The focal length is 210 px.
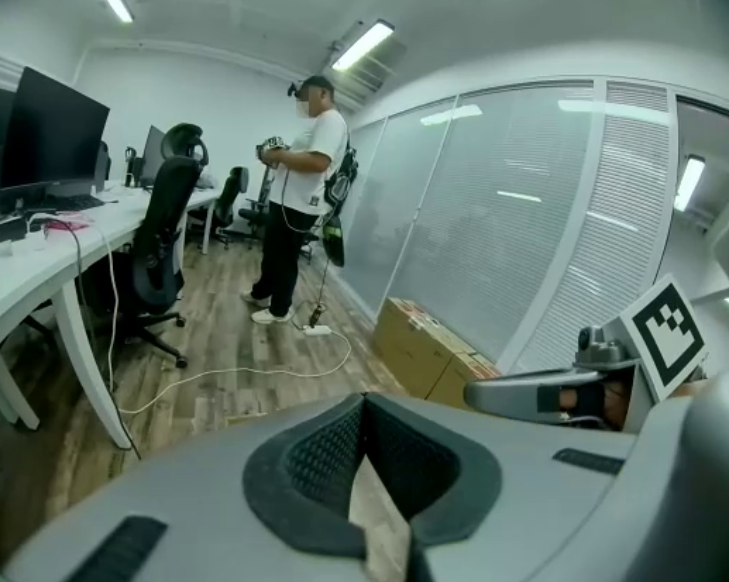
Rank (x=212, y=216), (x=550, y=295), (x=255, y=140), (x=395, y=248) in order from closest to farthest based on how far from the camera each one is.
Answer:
(x=550, y=295)
(x=395, y=248)
(x=212, y=216)
(x=255, y=140)

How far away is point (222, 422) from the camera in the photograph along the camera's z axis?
0.735 meters

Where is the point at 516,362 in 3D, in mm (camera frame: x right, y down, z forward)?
(868, 406, 1031)

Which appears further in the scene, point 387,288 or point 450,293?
point 387,288

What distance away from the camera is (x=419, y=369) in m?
1.294

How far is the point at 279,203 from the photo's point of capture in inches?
48.76

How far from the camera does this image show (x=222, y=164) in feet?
8.406

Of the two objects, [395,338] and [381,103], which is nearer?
[395,338]

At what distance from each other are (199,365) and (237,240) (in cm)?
280.8

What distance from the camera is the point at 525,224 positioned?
106.4cm

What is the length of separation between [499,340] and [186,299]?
2222mm

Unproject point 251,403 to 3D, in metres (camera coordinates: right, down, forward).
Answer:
(-0.549, 0.554, 0.889)

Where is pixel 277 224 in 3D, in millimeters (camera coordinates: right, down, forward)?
(-572, -439, 1301)

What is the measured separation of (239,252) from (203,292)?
1291 mm

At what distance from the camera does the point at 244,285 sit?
6.326ft

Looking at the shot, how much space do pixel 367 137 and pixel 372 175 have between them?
0.819 metres

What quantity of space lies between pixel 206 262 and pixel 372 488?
2.528 meters

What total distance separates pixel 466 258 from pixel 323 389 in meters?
1.262

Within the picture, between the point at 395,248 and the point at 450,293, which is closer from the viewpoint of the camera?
the point at 450,293

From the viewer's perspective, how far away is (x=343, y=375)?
1320 mm

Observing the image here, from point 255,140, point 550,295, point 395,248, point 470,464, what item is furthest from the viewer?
point 255,140

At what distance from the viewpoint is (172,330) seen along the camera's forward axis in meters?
1.042

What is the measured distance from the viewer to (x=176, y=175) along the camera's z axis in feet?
1.857
